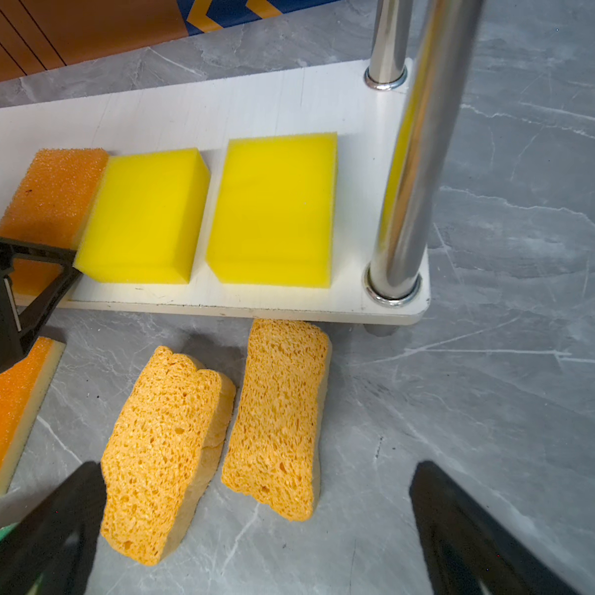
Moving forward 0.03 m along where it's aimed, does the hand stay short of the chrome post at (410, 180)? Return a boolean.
true
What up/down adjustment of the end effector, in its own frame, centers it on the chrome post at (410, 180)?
0.068 m up
